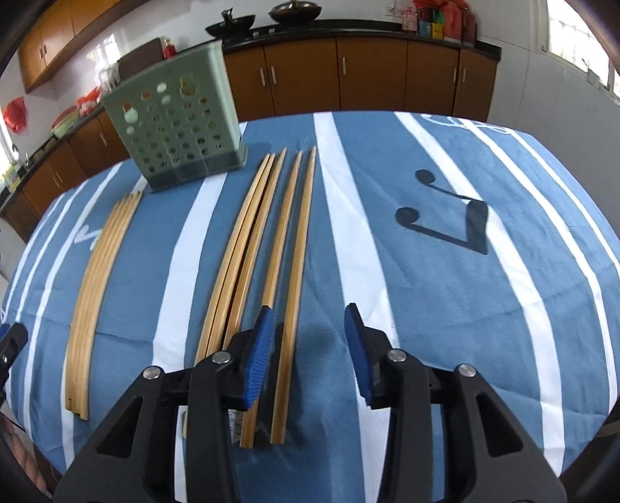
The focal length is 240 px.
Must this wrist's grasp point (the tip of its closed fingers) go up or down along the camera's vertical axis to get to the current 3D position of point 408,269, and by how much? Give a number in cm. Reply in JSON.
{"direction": "up", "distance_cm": 2.4}

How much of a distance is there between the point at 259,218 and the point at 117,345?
6.32 inches

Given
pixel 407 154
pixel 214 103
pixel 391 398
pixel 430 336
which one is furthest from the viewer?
pixel 407 154

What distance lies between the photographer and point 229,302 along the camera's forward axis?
15.0 centimetres

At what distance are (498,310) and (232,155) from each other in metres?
0.285

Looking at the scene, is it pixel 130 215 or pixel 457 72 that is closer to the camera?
pixel 130 215

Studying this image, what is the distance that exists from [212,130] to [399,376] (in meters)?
0.252

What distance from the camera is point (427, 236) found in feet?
0.557

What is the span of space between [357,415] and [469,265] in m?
0.130

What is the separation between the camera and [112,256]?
18.5 cm

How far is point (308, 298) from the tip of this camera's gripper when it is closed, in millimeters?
21

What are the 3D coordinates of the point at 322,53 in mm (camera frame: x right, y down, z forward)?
(68, -1048, 945)

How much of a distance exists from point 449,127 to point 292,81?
1107 millimetres

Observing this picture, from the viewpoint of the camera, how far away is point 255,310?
0.147 m

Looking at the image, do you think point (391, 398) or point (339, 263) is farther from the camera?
point (339, 263)

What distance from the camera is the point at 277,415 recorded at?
0.343 feet

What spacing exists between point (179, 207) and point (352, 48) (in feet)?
4.301

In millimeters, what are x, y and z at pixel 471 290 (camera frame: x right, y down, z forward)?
(113, 28, 138)

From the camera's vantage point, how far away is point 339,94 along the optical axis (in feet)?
3.792

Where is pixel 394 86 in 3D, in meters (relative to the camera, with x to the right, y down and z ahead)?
(0.503, -0.982, 1.107)

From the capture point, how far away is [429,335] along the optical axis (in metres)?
0.125

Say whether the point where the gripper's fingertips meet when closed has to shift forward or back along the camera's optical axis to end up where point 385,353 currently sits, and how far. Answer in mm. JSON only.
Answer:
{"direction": "back", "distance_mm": 50}

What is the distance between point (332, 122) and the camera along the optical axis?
1.012ft

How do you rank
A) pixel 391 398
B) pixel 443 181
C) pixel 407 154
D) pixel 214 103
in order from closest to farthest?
pixel 391 398 → pixel 214 103 → pixel 443 181 → pixel 407 154

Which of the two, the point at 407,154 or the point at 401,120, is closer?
the point at 407,154

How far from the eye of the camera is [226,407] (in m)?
0.061

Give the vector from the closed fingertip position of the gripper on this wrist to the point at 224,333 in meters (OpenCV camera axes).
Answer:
(-0.055, 0.015, 0.008)
